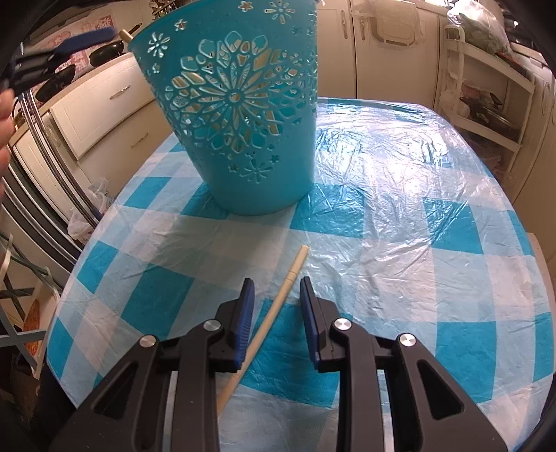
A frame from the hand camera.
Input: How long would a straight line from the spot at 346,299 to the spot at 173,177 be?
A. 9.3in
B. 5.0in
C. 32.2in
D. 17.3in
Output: A.
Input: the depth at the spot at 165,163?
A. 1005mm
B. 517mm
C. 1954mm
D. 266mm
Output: D.
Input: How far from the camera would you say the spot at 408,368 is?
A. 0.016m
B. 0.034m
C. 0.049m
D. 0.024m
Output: C.
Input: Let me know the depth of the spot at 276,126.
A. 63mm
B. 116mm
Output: B.
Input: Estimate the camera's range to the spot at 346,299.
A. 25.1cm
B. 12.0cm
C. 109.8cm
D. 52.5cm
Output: B.
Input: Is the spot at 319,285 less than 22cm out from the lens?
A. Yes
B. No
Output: A.
